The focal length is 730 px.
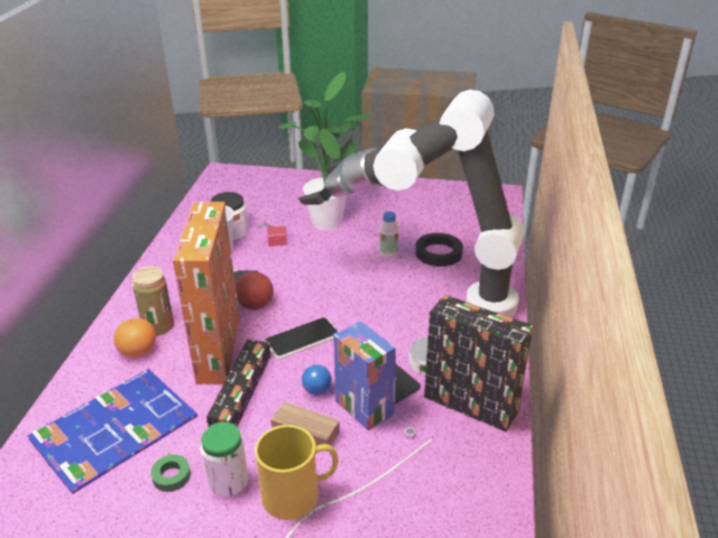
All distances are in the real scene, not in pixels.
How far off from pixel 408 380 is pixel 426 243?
18.34 inches

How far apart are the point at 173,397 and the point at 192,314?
172 millimetres

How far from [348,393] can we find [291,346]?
21.1cm

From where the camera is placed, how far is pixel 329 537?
1.090 meters

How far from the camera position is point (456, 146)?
1.319 m

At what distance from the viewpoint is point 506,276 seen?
146.5 cm

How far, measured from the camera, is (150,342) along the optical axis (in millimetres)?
1395

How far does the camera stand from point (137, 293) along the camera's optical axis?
140.6cm

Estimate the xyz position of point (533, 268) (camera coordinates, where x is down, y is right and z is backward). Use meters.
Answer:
(-0.001, 0.457, -1.905)

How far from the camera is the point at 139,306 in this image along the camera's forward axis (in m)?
1.427

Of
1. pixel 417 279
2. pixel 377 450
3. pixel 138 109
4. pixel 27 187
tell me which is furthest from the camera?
pixel 138 109

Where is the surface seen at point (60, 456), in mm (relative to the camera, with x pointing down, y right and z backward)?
(312, -496, -1207)

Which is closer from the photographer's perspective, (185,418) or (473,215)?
(185,418)

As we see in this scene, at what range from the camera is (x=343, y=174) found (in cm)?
140.4

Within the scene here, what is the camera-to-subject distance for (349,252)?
1.715 metres

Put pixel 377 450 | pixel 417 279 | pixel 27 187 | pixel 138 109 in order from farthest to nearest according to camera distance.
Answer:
pixel 138 109 > pixel 417 279 > pixel 27 187 > pixel 377 450

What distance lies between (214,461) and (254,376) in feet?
0.814

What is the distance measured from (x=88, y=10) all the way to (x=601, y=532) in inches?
55.17

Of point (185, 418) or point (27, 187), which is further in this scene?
point (27, 187)

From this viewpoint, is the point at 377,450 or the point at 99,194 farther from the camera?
the point at 99,194

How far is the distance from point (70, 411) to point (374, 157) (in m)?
0.712

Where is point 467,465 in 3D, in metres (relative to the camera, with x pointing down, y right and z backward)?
(0.325, 0.178, -1.199)

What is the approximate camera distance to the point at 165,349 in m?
1.439
